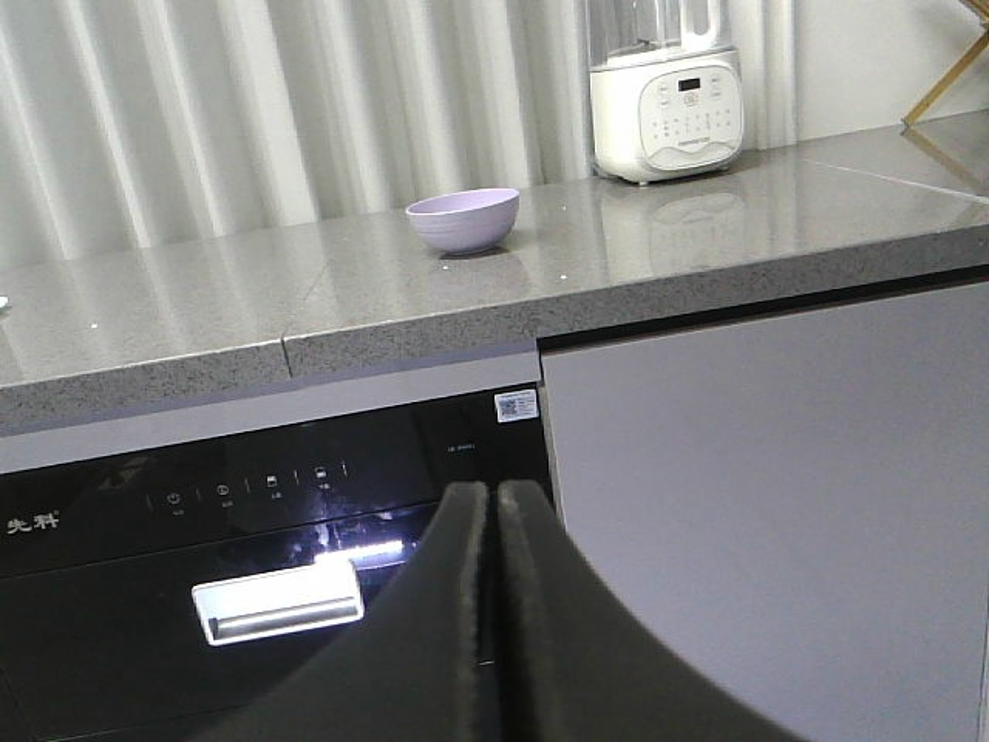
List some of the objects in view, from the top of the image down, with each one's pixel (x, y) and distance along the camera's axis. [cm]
1. white blender: [666, 85], 106.3 cm
2. purple bowl: [472, 220], 84.8 cm
3. black dishwasher: [156, 594], 79.7 cm

